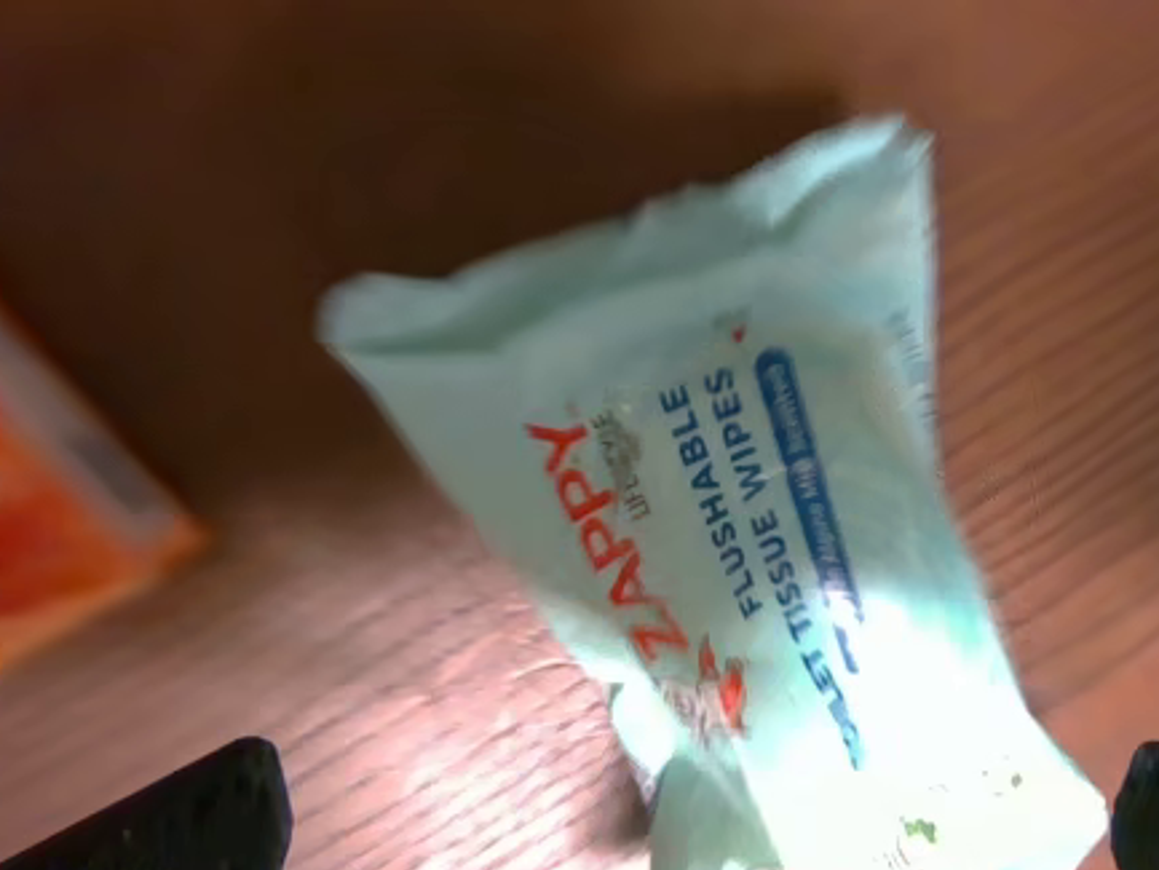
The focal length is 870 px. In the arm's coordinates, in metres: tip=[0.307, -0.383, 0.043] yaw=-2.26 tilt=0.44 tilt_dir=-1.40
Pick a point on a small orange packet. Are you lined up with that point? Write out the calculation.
Small orange packet: at (6, 526)
Going straight down, the gripper lands at: (604, 661)
Gap right in the image ≈ -0.071 m
Gap up in the image ≈ 0.028 m
Image right, in the arm's axes = (cos(yaw), sin(yaw)) = (cos(-2.26), sin(-2.26)) = (-0.636, -0.772)
Image up, in the arm's axes = (-sin(yaw), cos(yaw)) = (0.772, -0.636)
Move = gap right × image right + gap up × image up = -0.071 × (-0.636, -0.772) + 0.028 × (0.772, -0.636) = (0.067, 0.037) m
New position = tip + move = (0.307, -0.383) + (0.067, 0.037) = (0.374, -0.346) m
Length of the move = √(0.067² + 0.037²) = 0.077 m
Lined up (within 0.02 m)? 0.077 ≥ 0.02, so no
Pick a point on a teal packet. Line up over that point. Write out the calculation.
Teal packet: at (649, 389)
Going straight down, the gripper lands at: (604, 661)
Gap right in the image ≈ -0.001 m
Gap up in the image ≈ 0.044 m
Image right, in the arm's axes = (cos(yaw), sin(yaw)) = (cos(-2.26), sin(-2.26)) = (-0.636, -0.772)
Image up, in the arm's axes = (-sin(yaw), cos(yaw)) = (0.772, -0.636)
Move = gap right × image right + gap up × image up = -0.001 × (-0.636, -0.772) + 0.044 × (0.772, -0.636) = (0.035, -0.027) m
New position = tip + move = (0.307, -0.383) + (0.035, -0.027) = (0.342, -0.410) m
Length of the move = √(0.035² + (-0.027)²) = 0.044 m
Lined up before moving (within 0.02 m)? 0.044 ≥ 0.02, so no
